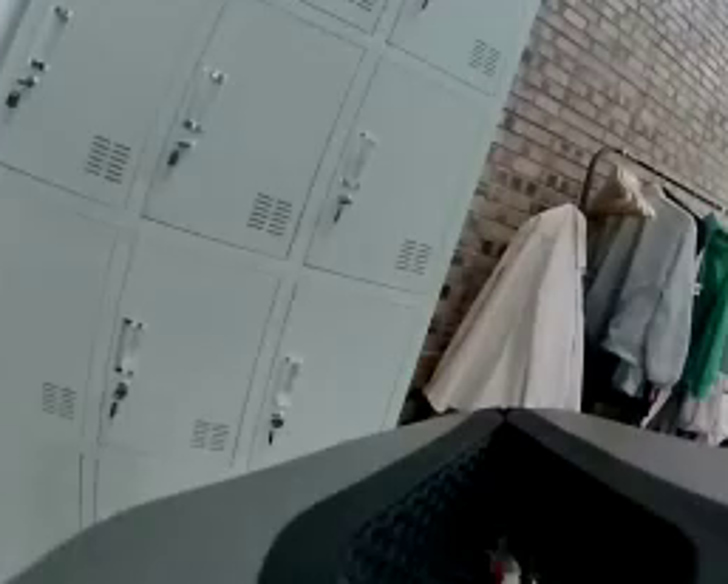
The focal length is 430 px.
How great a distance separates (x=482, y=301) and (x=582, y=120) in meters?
0.768

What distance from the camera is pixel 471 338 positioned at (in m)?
1.233

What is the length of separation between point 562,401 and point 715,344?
71.2 centimetres

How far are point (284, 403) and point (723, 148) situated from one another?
7.374 feet

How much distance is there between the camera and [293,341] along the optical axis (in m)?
0.853

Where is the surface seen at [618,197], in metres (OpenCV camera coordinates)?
(0.790, -0.282, 1.153)

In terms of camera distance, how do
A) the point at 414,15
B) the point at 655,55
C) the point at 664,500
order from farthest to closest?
the point at 655,55
the point at 414,15
the point at 664,500

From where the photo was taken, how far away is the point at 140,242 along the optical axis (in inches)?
28.85

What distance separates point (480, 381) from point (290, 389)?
0.559m

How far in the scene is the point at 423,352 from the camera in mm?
1422

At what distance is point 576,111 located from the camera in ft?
4.225

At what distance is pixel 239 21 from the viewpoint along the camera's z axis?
653 millimetres

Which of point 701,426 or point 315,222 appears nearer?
point 315,222

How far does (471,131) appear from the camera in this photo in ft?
2.648

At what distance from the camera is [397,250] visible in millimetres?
848

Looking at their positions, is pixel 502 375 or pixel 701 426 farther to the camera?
pixel 701 426

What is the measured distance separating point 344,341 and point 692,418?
1361 millimetres

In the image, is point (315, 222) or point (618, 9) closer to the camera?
point (315, 222)

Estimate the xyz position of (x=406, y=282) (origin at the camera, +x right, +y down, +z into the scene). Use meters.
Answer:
(0.083, -0.019, 0.874)

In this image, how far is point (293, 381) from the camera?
877mm

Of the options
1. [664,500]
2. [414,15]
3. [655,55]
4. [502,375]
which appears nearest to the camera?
[664,500]

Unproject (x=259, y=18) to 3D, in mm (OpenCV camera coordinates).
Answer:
(-205, -445, 658)

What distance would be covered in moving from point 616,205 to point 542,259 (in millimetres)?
340
